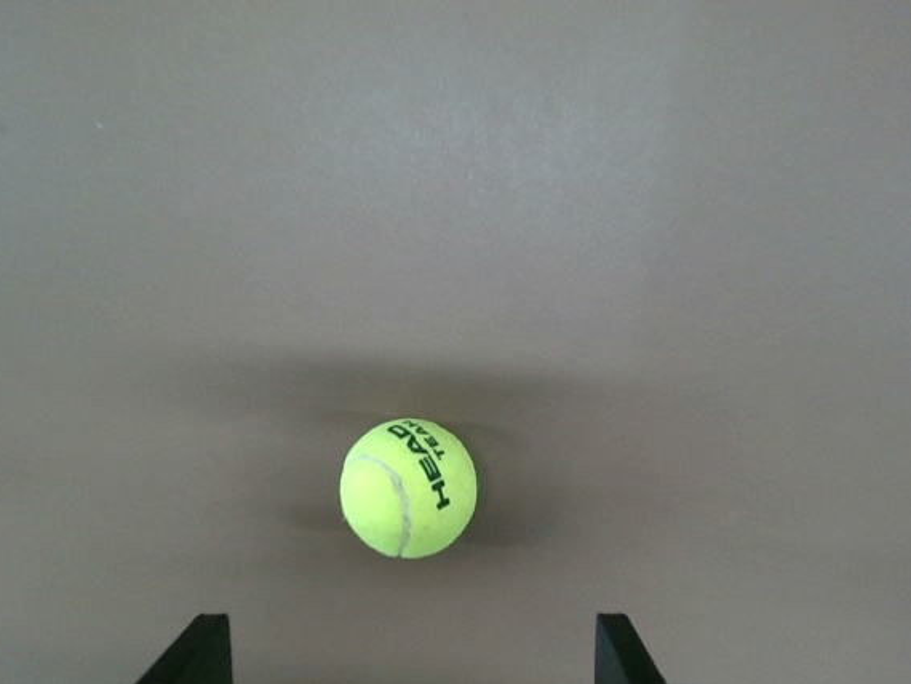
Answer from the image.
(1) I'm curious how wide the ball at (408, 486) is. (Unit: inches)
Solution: 2.6
